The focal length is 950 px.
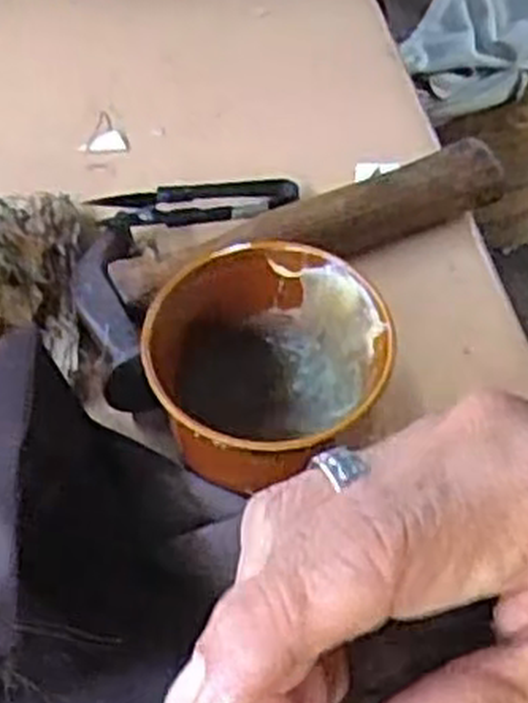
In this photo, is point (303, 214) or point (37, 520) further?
point (303, 214)

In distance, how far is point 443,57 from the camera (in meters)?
1.117

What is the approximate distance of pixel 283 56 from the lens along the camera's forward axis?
0.534m

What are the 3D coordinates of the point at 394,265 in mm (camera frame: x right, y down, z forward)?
(58, -39, 432)

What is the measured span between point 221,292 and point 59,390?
0.077 meters

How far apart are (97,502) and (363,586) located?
0.231 meters

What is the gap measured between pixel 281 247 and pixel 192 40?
227 mm

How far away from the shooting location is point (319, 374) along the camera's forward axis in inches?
14.67

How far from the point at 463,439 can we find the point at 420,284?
10.33 inches

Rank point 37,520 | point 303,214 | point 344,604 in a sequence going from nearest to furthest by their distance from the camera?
point 344,604 → point 37,520 → point 303,214

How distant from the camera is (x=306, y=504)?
181mm

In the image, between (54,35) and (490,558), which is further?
(54,35)

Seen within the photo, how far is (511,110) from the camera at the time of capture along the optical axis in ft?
3.810

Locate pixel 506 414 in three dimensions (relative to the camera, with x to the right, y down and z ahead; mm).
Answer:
(44, 11, 174)

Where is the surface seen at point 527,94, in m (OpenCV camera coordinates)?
(0.311, -0.305, 1.154)

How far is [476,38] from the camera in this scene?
1.142m

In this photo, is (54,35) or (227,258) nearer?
(227,258)

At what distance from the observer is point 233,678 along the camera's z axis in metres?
0.147

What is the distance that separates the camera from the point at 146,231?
43.9 cm

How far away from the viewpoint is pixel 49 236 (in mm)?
425

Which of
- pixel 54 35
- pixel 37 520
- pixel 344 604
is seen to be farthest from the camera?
pixel 54 35

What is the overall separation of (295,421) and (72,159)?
0.649 feet
